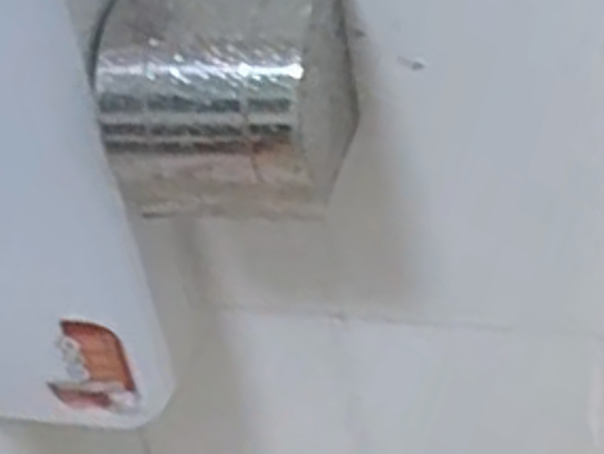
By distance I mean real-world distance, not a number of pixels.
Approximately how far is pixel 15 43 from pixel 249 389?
641 mm

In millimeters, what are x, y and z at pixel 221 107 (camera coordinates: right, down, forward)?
(-45, -67, 757)

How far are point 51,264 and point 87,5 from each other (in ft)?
3.47

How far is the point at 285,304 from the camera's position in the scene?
1.05 metres

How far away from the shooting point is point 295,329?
1078 millimetres

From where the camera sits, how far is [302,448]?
1.17m

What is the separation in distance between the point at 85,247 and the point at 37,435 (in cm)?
68.7

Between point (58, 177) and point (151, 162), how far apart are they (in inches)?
38.49

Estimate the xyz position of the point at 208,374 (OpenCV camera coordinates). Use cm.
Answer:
(-7.7, 12.1, 111.2)

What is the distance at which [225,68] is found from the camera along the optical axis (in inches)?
29.54

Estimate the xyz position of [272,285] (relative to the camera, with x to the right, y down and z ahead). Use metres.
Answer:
(-0.023, 0.044, 1.034)

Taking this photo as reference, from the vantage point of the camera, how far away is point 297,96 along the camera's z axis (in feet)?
2.48

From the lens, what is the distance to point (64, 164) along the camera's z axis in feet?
5.83

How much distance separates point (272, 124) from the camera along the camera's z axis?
2.496ft

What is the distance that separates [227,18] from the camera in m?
0.76

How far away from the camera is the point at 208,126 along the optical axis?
767 millimetres

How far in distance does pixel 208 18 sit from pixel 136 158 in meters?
0.09
